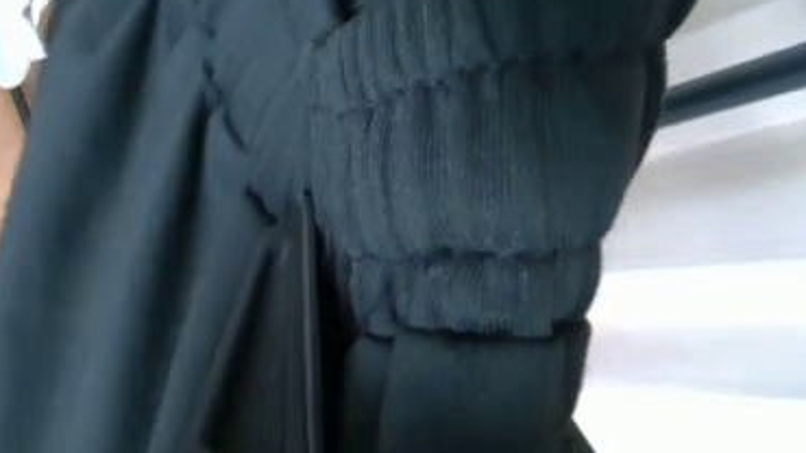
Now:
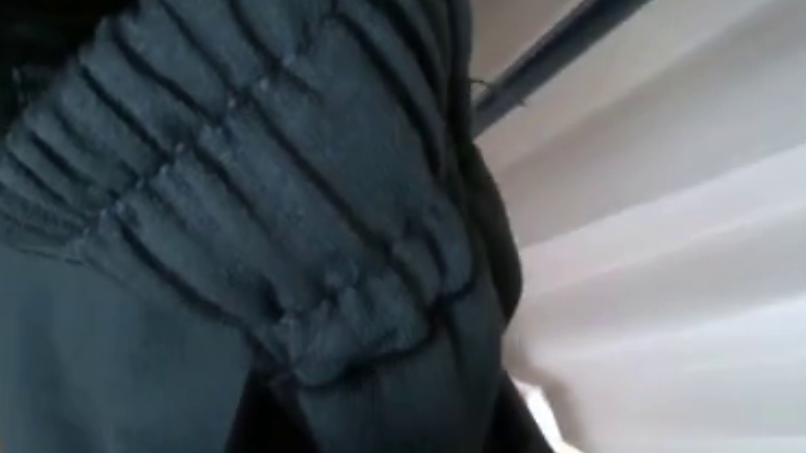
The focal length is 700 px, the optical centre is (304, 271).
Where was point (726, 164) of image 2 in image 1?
[617, 265]
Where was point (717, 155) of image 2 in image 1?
[612, 256]
